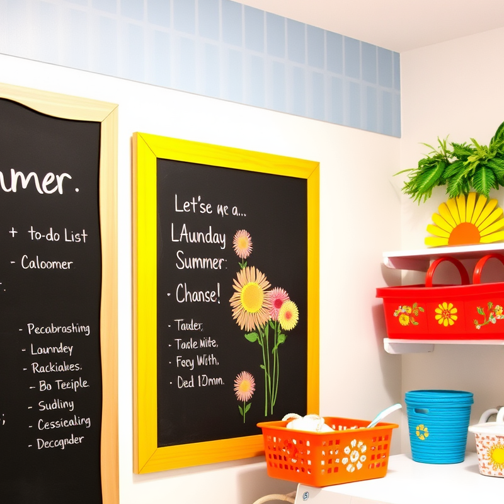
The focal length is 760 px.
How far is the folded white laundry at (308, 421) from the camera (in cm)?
232.0
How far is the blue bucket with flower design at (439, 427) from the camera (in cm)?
257.6
